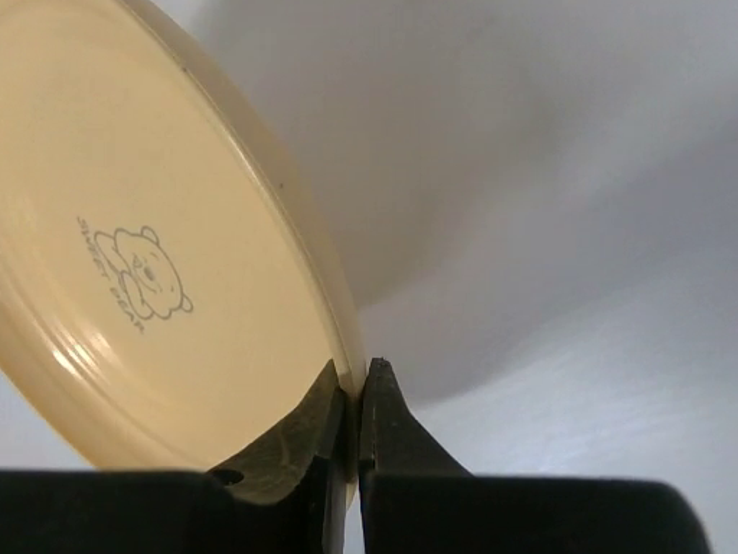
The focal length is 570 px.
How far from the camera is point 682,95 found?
18.4 centimetres

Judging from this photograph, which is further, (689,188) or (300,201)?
(689,188)

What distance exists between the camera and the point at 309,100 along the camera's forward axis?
0.241m

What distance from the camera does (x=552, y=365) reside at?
0.223 m

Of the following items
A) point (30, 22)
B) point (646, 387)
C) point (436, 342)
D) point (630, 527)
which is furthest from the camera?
point (436, 342)

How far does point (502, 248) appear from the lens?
0.221 meters

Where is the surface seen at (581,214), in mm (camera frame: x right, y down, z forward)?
(78, -23, 206)

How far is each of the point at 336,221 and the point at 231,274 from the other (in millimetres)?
87

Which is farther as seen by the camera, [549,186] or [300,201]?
[549,186]

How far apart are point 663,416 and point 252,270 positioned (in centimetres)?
16.2

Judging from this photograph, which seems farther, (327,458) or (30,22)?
(30,22)

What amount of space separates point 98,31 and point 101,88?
0.017 metres

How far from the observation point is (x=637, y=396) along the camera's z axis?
21.2 centimetres

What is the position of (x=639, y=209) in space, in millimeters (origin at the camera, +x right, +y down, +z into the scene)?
(95, -24, 197)

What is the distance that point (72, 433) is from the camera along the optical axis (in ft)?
0.771

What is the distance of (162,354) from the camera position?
0.207 meters

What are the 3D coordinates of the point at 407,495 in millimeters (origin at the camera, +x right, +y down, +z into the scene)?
(2, 13, 33)

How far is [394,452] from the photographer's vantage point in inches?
3.27

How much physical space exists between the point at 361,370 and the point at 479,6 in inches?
5.70

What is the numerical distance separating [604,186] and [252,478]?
0.172 m

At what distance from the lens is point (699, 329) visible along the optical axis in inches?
7.77

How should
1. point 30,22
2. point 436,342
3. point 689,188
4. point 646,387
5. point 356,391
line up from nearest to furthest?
point 356,391 < point 30,22 < point 689,188 < point 646,387 < point 436,342
